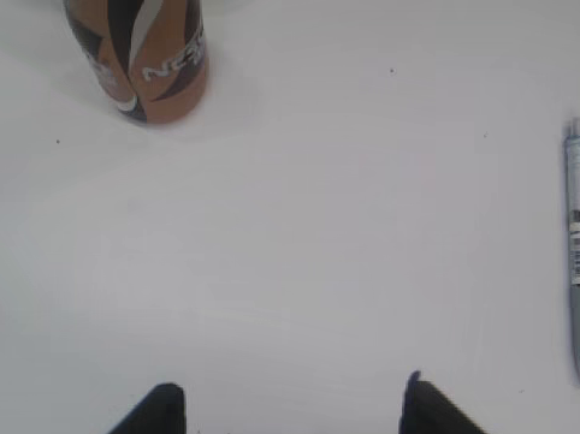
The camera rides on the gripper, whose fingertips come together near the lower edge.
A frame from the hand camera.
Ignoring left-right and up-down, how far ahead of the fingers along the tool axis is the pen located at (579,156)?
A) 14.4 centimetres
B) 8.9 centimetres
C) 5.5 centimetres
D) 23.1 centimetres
D) 23.1 centimetres
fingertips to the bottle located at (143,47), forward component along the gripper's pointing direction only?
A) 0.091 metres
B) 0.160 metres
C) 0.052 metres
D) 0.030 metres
B) 0.160 metres
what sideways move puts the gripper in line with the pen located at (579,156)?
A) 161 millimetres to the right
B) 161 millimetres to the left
A) 161 millimetres to the right
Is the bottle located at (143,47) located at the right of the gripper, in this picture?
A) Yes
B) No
B) No
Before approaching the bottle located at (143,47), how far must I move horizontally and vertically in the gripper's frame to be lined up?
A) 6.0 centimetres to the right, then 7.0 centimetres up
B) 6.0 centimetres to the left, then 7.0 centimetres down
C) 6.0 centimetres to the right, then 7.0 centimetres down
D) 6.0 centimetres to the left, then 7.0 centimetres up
D) 6.0 centimetres to the left, then 7.0 centimetres up
